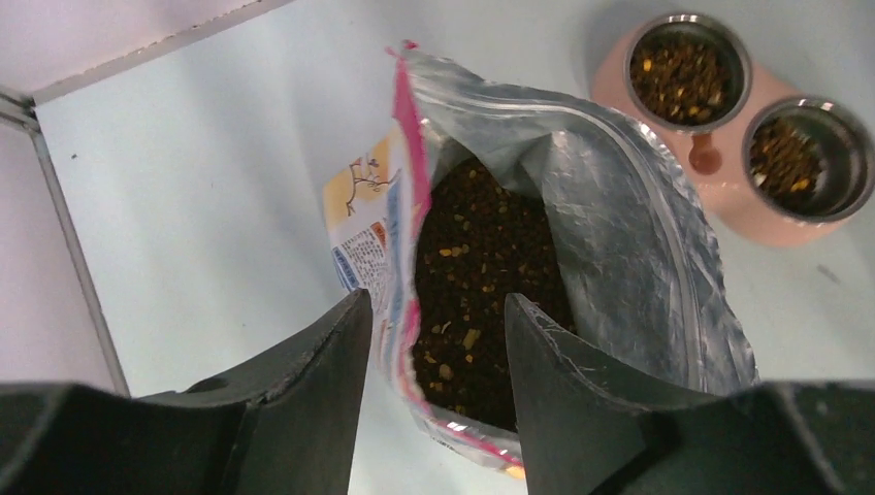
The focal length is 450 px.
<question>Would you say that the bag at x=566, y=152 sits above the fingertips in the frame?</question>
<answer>yes</answer>
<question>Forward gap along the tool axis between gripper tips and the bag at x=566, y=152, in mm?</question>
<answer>126 mm</answer>
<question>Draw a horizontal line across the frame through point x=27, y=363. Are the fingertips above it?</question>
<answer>yes</answer>
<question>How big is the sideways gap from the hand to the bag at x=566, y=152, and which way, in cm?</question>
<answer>right by 7.7 cm</answer>
